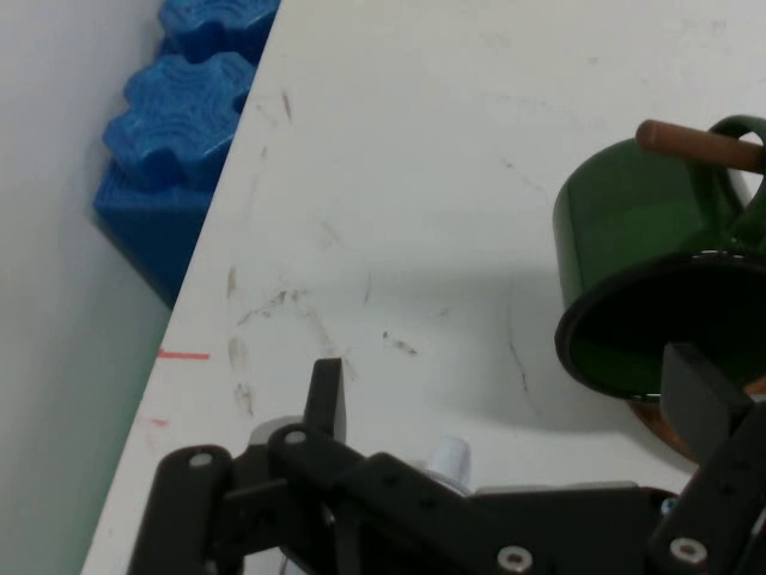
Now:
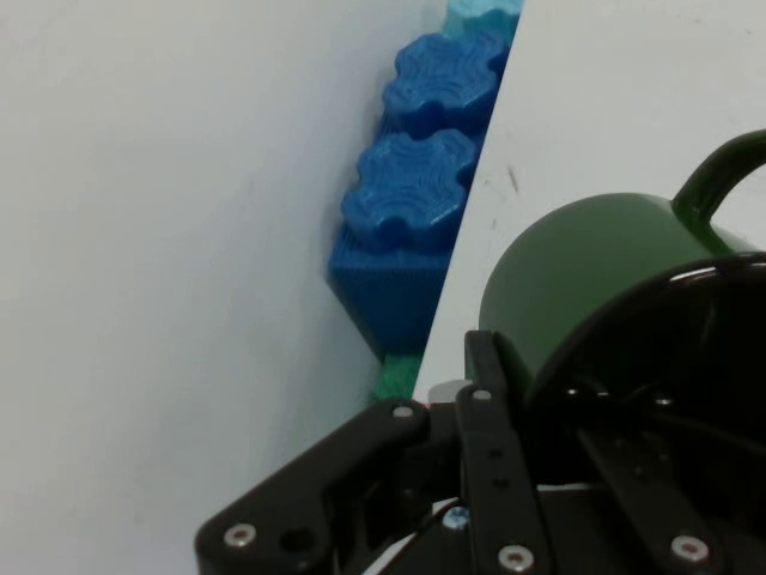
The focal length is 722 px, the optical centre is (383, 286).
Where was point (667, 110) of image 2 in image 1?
[445, 33]
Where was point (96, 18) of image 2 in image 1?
out of view
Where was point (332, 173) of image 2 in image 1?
[96, 99]
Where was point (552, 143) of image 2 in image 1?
[329, 65]
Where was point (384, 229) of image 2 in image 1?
[152, 162]
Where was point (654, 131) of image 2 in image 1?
[431, 54]
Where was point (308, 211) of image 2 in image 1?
[63, 142]
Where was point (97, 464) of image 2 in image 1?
out of view
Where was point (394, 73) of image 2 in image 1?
out of view
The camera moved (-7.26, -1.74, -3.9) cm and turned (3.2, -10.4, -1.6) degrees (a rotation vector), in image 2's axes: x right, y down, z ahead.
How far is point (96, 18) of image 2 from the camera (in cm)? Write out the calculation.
Match in image 1: out of view, so can't triangulate
Estimated depth: about 43.7 cm
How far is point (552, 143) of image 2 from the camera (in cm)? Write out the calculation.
Match in image 1: (329, 65)
Lens distortion: small
Without the rotation = (329, 65) rotated by (-3.2, 10.4, 1.6) degrees = (466, 108)
Disparity in x = 466 - 552 = -86 px
Pixels from centre = 466 - 383 = 83 px
Depth = (focal length * move right - pixels from centre * move ahead) / disparity = (722 * (-7.26) - 83 * (-3.9)) / (-86) = (-5241.72 - (-323.7)) / (-86) = -4918.02 / (-86) = 57.2 cm
